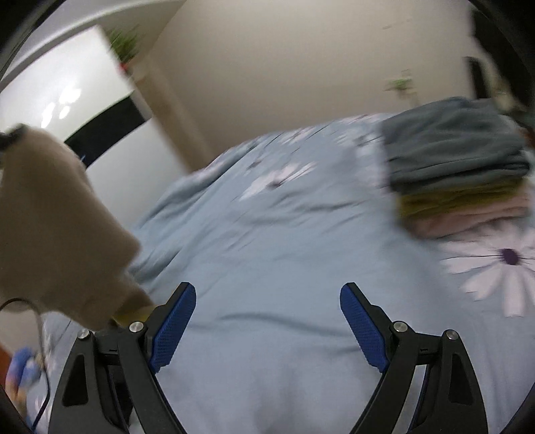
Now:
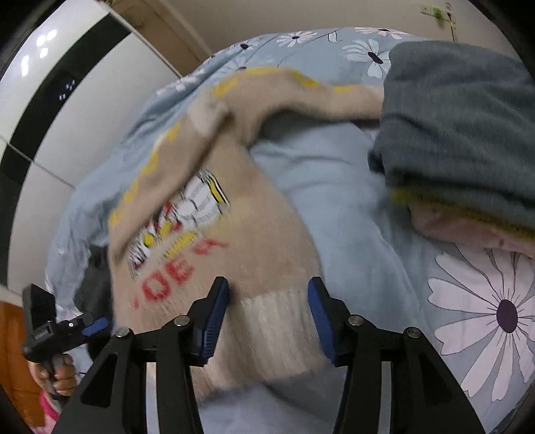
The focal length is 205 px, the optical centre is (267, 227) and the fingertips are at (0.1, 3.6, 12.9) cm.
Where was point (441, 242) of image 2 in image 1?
[440, 238]
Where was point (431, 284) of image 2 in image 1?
[443, 263]
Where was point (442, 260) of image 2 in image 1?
[445, 246]
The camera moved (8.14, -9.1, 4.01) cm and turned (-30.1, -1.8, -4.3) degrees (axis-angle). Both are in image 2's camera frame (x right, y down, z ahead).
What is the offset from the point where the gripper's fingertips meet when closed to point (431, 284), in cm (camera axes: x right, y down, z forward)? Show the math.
Match in image 1: (443, 263)
Lens distortion: large, but it mostly cancels out here
With the camera's turn undone = (443, 263) rotated by (30.1, 1.8, 4.3) degrees = (461, 166)
Shift in y = 166 - 284 = -118 px
Pixels from centre = 166 - 227 = -61 px
Depth = (focal length * move down - pixels from centre * move ahead) / shift = (205 * (-9.1) - (-61) * 4.01) / (-118) = (-1865.5 - (-244.61)) / (-118) = -1620.89 / (-118) = 13.7 cm
Right of the camera ≈ 15.0 cm
Down from the camera ≈ 5.2 cm
Offset = (right, down, depth) - fingertips = (15.0, 5.2, 13.7) - (0.1, 3.6, 12.9) = (14.9, 1.6, 0.8) cm
Between the fingers? no
